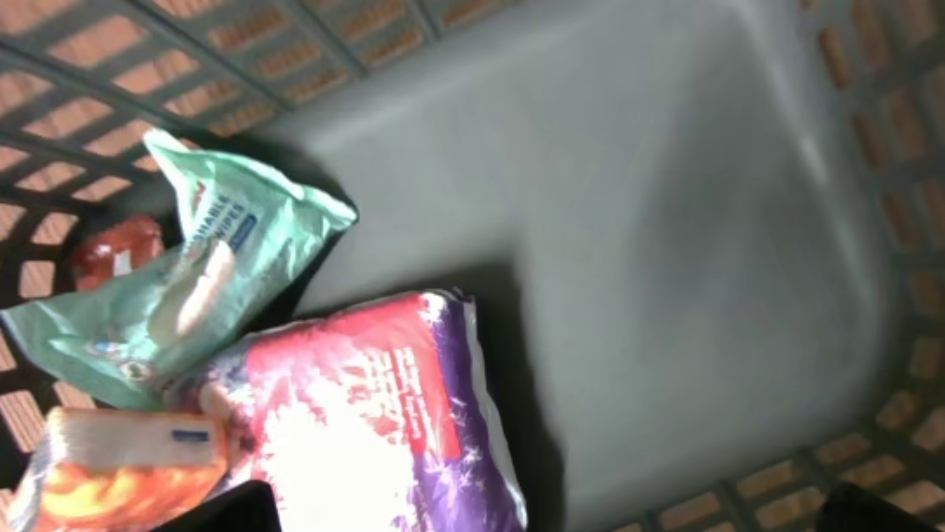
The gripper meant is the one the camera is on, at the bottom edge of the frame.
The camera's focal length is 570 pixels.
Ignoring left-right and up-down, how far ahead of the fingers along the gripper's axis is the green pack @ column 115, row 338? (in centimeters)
11.2
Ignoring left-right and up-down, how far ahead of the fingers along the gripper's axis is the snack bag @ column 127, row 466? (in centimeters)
7.2
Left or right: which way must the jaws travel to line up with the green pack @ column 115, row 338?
left
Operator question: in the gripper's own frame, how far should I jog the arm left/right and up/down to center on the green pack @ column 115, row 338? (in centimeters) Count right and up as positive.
(-16.0, -2.8)
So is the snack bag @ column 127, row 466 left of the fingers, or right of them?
left
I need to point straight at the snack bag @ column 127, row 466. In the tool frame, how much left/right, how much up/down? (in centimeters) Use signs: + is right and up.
(-13.7, -5.4)
